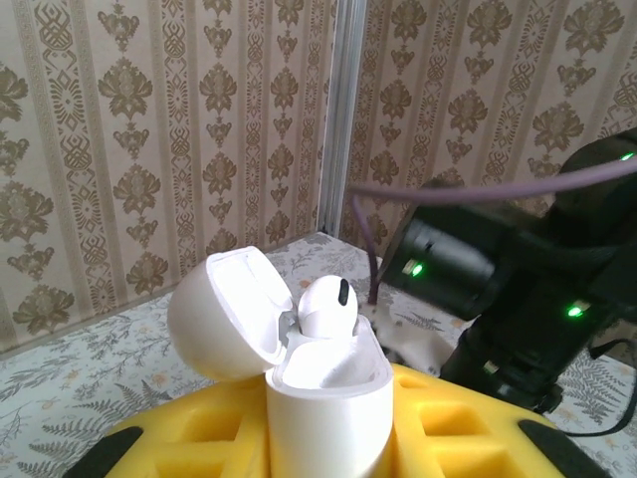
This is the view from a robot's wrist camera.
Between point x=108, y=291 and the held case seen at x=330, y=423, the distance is 60.2 cm.
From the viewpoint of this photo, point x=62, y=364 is 45.0 cm away.
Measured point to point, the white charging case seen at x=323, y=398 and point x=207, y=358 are 1.9 cm apart.
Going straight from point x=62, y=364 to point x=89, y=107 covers 30.9 cm.
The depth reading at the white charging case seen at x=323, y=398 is 5.7 cm.
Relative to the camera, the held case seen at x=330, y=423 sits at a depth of 5.7 cm.
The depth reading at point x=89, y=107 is 46.7 cm.
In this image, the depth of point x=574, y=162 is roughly 21.7 cm.
